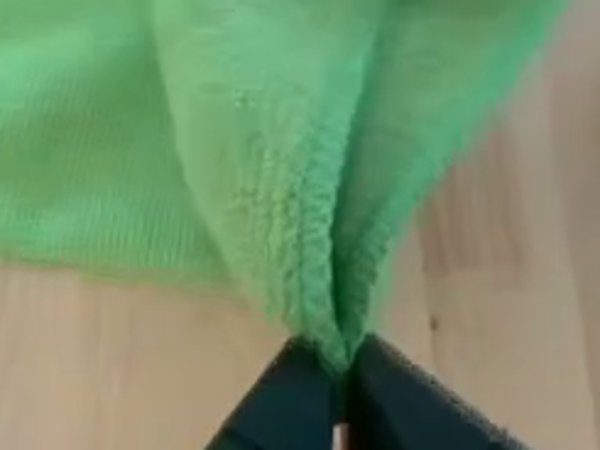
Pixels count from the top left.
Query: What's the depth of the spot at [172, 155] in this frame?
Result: 23 cm
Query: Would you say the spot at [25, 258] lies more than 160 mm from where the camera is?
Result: Yes
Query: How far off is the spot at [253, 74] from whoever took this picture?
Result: 13 cm
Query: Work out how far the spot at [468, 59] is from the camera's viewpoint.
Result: 14 cm
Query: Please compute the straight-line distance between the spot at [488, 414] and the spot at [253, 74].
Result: 14 cm
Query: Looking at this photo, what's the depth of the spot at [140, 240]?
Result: 22 cm
